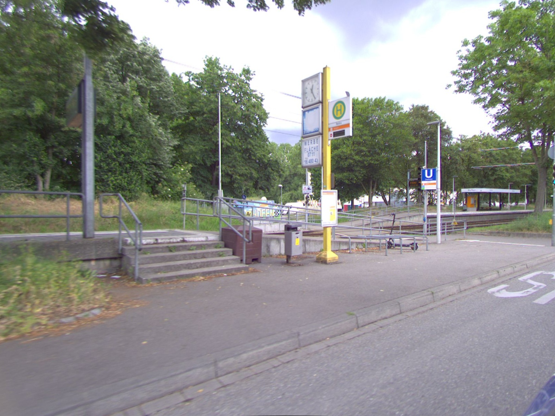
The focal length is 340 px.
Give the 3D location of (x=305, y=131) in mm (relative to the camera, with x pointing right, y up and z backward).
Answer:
(755, 1968, -9178)

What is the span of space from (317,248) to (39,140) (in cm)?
1478

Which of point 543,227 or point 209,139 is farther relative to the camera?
point 209,139

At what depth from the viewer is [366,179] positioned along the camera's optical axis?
34915mm

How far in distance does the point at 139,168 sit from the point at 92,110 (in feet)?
42.6

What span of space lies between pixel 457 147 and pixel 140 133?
39.7 meters

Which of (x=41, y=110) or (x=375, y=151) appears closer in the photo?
(x=41, y=110)

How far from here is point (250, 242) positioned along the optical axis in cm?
819

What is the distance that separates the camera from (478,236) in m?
17.2

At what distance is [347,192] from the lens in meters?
37.0

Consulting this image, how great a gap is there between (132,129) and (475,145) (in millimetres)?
44998

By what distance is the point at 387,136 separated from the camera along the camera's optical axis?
31.3m

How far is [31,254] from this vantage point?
5.37 m

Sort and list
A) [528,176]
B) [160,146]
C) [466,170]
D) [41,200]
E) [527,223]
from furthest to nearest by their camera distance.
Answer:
[528,176], [466,170], [160,146], [527,223], [41,200]

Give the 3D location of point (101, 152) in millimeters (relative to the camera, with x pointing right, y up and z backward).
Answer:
(-9134, 2765, -18131)

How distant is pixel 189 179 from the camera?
26195 mm

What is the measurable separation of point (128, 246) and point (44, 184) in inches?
536

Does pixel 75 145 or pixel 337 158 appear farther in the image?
pixel 337 158

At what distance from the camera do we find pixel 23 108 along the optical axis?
52.4ft

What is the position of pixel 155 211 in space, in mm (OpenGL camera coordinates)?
(-6318, -190, -18068)

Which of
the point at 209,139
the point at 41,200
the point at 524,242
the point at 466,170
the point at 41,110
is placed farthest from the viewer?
the point at 466,170

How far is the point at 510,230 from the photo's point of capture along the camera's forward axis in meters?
18.4

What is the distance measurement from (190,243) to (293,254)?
92.3 inches
